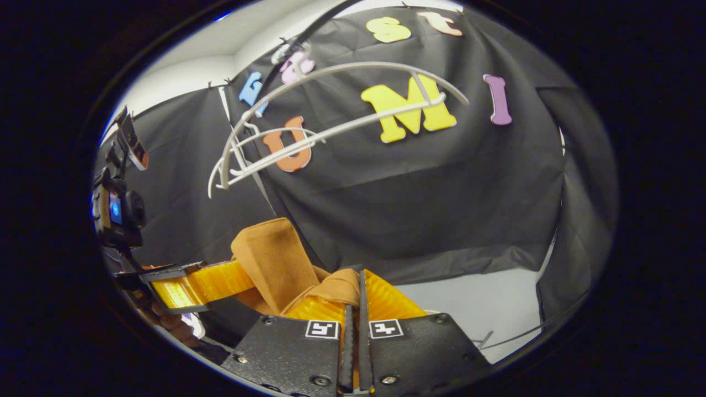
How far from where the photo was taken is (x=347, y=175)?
0.859 m

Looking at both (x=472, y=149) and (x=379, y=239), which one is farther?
(x=379, y=239)

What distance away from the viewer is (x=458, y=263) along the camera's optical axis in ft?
3.354

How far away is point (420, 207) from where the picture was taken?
85.0 centimetres

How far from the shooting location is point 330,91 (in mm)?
675

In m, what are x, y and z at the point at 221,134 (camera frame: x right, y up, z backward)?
(-0.794, 0.460, -0.755)

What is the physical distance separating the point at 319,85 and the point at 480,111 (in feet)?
2.477

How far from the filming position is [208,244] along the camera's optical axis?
807 mm

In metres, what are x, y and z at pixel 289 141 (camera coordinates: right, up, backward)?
(-0.350, 0.374, -0.855)

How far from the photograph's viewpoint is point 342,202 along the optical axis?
3.106ft

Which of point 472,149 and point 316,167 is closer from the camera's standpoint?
point 472,149

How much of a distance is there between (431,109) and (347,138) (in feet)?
1.324

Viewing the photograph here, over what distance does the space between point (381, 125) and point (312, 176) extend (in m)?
0.460

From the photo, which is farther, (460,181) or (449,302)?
(449,302)

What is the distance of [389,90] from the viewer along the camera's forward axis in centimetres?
60.7

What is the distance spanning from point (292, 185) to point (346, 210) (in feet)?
1.168

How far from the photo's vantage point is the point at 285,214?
110.1cm
